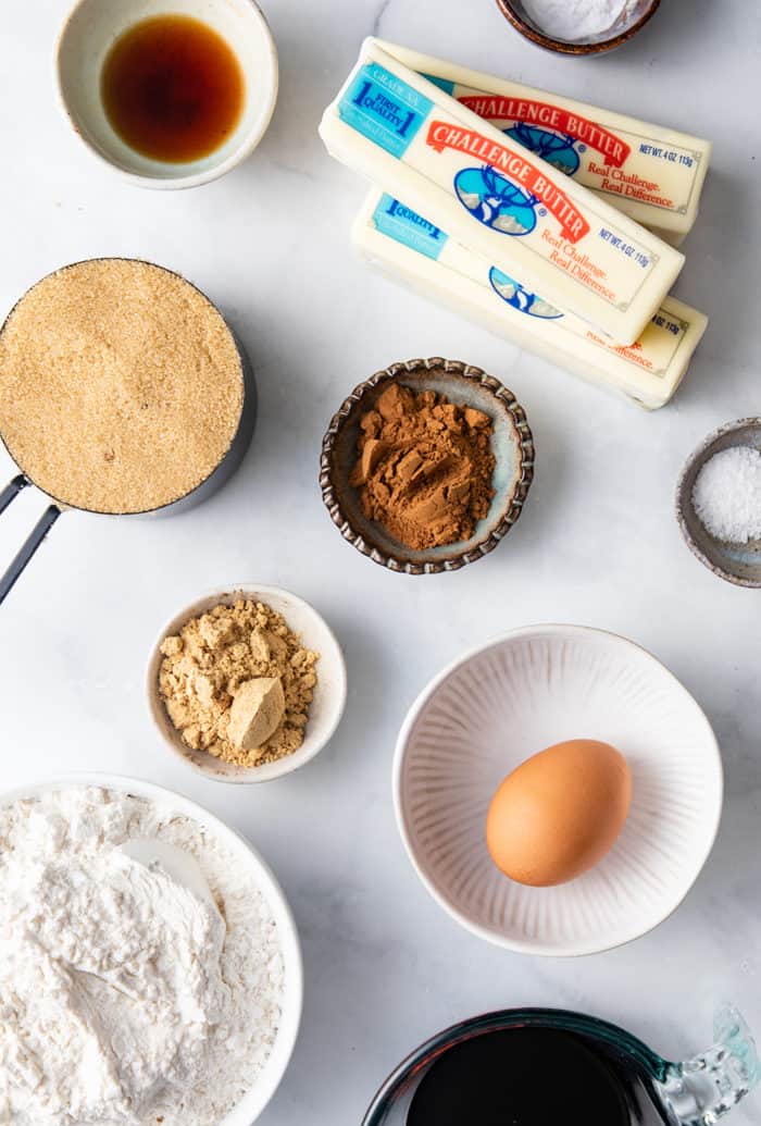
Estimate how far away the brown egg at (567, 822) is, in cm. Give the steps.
Opposite edges: (557, 744), (557, 885)
Physical size ≈ 4.6 cm
Size in pixels = 885 - 744 = 141 px
Focal length ≈ 1740 px
Depth = focal length × physical size / size in pixels = 1740 × 4.6 / 141 = 56.8 cm
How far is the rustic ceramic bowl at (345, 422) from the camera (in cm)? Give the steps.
Opposite edges: (427, 357), (427, 574)
Physical size ≈ 7.5 cm
Size in pixels = 574 - 357 = 217 px
Depth = focal length × physical size / size in pixels = 1740 × 7.5 / 217 = 60.1 cm
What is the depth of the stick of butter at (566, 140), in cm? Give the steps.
Opposite edges: (381, 40), (683, 240)
Physical size ≈ 12.1 cm
Size in pixels = √((683 - 381)² + (240 - 40)²) = 362 px
Depth = focal length × physical size / size in pixels = 1740 × 12.1 / 362 = 58.2 cm
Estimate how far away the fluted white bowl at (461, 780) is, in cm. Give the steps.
Opposite edges: (392, 786), (723, 786)
Physical size ≈ 11.4 cm
Size in pixels = 723 - 392 = 331 px
Depth = focal length × physical size / size in pixels = 1740 × 11.4 / 331 = 59.9 cm
